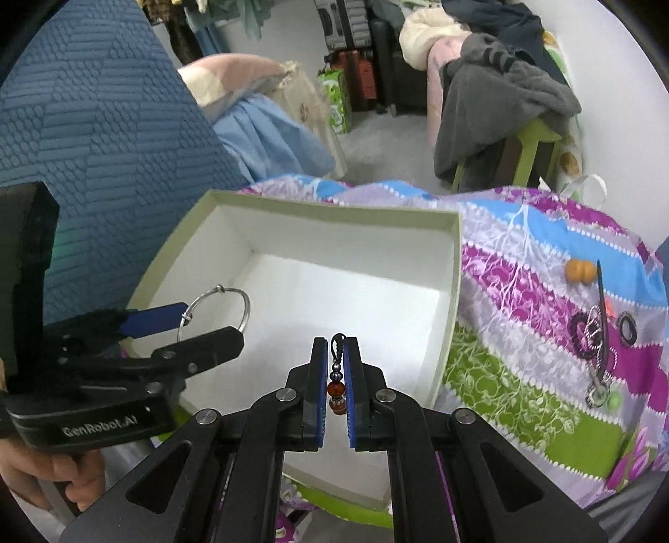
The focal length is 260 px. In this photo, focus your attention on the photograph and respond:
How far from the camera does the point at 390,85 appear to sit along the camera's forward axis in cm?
108.4

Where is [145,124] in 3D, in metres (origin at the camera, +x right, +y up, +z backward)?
(-0.205, 0.169, -0.186)

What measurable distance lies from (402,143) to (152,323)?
4.160ft

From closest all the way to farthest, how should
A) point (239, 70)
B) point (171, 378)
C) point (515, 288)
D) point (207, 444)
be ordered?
point (207, 444) < point (171, 378) < point (515, 288) < point (239, 70)

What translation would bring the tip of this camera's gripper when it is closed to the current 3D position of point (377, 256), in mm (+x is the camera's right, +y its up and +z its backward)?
(39, 56, -95)

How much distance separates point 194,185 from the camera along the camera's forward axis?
27.5 cm

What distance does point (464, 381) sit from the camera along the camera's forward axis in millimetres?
185

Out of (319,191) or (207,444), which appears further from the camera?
(319,191)

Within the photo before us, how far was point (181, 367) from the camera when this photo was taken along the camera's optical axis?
0.10m

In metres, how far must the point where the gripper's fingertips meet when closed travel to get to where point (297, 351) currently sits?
0.12

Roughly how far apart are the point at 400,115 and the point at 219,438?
162.5 centimetres

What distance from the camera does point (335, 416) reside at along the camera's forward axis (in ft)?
0.65

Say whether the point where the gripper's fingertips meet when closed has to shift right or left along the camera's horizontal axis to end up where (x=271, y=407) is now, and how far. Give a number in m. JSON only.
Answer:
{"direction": "left", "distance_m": 0.021}

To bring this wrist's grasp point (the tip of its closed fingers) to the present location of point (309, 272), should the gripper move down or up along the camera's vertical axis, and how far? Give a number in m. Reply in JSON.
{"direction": "up", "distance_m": 0.043}

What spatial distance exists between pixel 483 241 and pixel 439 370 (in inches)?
7.71

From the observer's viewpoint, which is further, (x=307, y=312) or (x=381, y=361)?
(x=307, y=312)

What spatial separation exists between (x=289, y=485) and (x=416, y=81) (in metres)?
1.55

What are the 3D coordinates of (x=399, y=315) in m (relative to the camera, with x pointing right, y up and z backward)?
(0.064, -0.035, -0.236)

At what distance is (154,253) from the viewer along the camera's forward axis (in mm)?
243

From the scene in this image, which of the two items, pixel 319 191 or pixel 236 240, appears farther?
pixel 319 191

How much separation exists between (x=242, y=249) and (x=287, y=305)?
0.315ft

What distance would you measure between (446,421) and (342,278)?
0.699ft

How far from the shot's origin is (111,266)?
0.631 feet

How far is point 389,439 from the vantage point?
0.214 ft

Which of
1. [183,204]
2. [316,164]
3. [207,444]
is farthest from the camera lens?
[316,164]

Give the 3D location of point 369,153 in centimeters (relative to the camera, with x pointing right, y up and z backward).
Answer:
(17.7, 58.9, -109.6)

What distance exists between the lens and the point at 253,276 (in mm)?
304
